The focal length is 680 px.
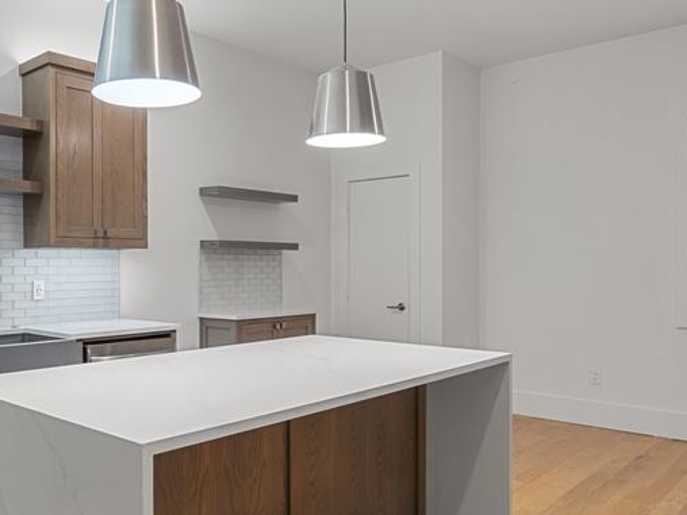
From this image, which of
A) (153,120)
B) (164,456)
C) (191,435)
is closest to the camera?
(191,435)

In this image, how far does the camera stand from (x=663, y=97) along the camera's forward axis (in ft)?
17.8

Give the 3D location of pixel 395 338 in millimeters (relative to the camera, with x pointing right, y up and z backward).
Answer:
(407, -688, -5926)

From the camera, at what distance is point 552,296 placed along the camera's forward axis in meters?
5.88

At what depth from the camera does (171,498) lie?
1.84m

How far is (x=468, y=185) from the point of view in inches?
238

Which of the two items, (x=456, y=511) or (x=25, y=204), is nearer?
(x=456, y=511)

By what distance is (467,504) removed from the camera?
288cm

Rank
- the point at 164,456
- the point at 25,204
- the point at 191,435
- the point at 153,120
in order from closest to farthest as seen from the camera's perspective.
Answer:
the point at 191,435, the point at 164,456, the point at 25,204, the point at 153,120

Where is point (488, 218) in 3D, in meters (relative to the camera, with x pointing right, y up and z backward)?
(1.21, 0.33, -6.19)

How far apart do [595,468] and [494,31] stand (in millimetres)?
3082

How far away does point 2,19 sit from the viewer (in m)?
3.63

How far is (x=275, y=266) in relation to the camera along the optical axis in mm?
5681

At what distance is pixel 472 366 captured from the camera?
253 centimetres

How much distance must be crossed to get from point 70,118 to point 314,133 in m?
1.70

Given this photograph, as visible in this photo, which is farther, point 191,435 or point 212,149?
point 212,149

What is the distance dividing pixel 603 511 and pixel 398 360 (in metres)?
1.79

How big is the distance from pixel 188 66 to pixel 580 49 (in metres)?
4.64

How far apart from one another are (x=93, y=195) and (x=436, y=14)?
267 cm

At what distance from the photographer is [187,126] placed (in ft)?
15.9

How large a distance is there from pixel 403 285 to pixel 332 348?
307cm

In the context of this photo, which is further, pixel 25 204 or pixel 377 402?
pixel 25 204

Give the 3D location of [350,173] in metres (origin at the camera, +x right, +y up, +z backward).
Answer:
(0.04, 0.75, -6.23)
